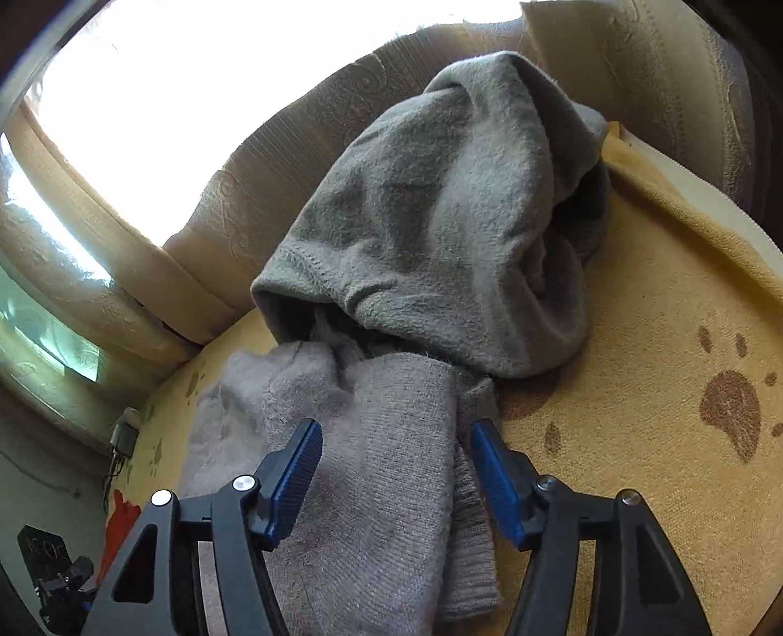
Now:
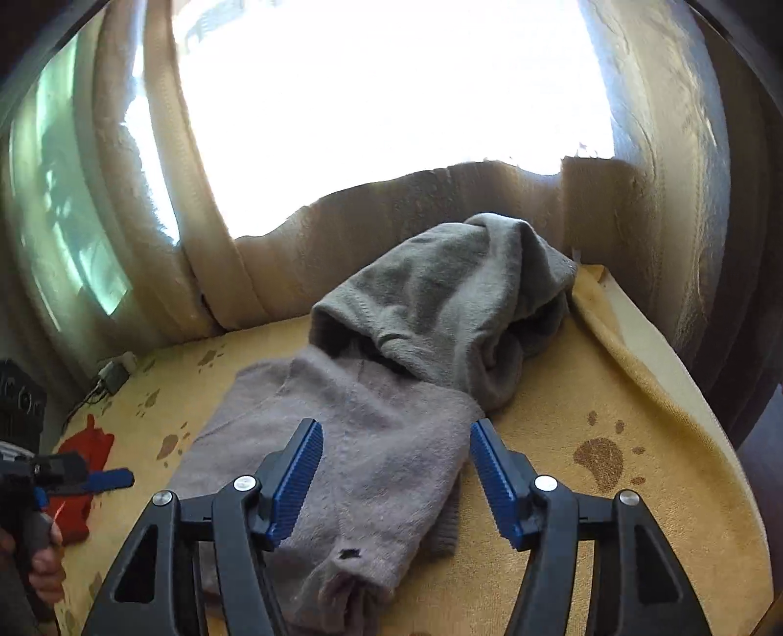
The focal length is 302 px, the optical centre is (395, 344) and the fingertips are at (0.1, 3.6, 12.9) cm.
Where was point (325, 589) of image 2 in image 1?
out of view
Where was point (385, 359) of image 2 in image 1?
[367, 331]
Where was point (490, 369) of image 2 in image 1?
[541, 297]
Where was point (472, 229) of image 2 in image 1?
[437, 94]
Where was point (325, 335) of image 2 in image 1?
[283, 319]
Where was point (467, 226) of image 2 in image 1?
[426, 95]
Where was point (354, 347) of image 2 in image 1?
[321, 324]
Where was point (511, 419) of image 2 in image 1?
[596, 371]
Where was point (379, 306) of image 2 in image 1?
[338, 251]
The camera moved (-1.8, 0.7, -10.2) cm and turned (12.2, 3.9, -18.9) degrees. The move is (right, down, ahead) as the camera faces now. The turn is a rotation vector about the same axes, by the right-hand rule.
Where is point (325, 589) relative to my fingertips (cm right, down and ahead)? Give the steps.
Match in image 1: out of view, so can't triangulate
Depth ≈ 10.5 cm
Right of the camera ≈ -3.3 cm
Down from the camera ≈ 11.6 cm
From the fingertips = (right, down, depth) − fingertips = (-3.3, 11.6, 10.5) − (0.1, 3.6, 12.9) = (-3.4, 8.0, -2.4) cm
Between the fingers? no
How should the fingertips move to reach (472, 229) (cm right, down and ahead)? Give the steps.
Match in image 1: (437, 94)
Lens distortion: too large to triangulate
Depth ≈ 26.0 cm
Right of the camera ≈ 7.2 cm
Down from the camera ≈ -10.7 cm
From the fingertips = (right, down, depth) − fingertips = (7.2, -10.7, 26.0) − (0.1, 3.6, 12.9) = (7.1, -14.3, 13.1) cm
Between the fingers? no
